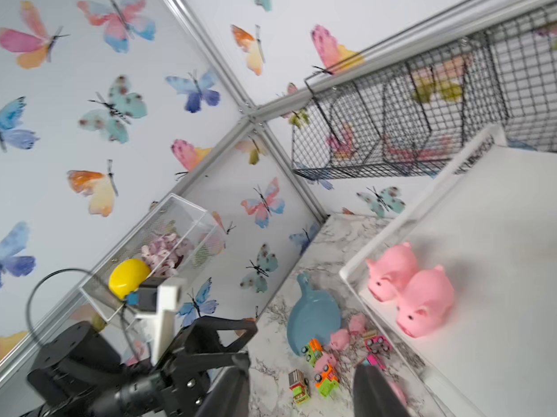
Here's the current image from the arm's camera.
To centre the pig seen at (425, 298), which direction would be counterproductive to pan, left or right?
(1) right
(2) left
2
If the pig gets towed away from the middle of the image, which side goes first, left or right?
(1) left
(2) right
2
